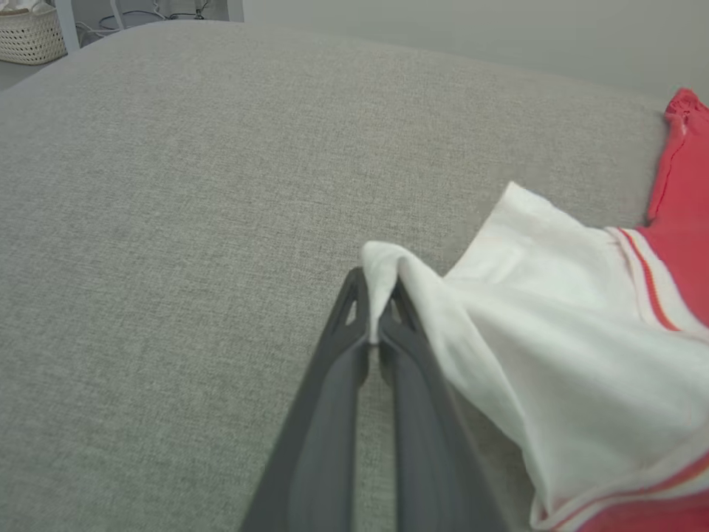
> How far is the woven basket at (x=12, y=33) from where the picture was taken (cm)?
Approx. 93.1 centimeters
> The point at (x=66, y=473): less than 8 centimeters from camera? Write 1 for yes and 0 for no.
0
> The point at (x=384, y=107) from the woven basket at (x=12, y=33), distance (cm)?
Approx. 129.6 centimeters
